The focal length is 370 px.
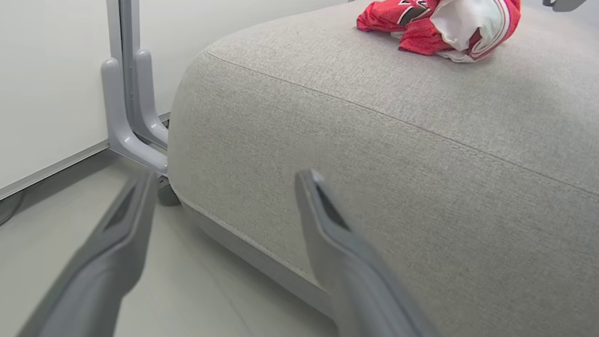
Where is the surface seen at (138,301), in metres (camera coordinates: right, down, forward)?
(-0.232, 0.195, 0.507)

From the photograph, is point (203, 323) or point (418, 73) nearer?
point (418, 73)

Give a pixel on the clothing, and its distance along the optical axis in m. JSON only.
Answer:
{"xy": [470, 7], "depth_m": 0.395}

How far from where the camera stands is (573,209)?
0.307m

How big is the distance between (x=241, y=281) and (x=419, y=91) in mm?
387

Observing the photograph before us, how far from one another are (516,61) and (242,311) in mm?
477

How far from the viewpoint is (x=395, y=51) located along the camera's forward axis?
0.436 metres

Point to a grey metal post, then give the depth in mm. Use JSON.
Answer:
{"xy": [122, 7], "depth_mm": 597}

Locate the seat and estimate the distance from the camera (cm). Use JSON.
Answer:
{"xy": [433, 142], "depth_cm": 34.1}

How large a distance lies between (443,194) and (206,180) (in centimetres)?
28.5

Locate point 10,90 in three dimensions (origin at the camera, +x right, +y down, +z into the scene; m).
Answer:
(-0.425, -0.116, 0.473)

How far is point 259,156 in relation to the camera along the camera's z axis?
1.365ft

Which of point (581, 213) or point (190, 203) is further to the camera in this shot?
point (190, 203)

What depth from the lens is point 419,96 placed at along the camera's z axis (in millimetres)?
368

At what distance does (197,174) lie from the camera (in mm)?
484

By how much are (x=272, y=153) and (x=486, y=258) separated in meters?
0.217

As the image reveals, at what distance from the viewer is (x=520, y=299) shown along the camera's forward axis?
1.086ft

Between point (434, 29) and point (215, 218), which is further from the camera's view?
point (215, 218)

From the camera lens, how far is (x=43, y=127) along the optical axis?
0.546m

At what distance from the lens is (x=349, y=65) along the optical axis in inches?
15.94
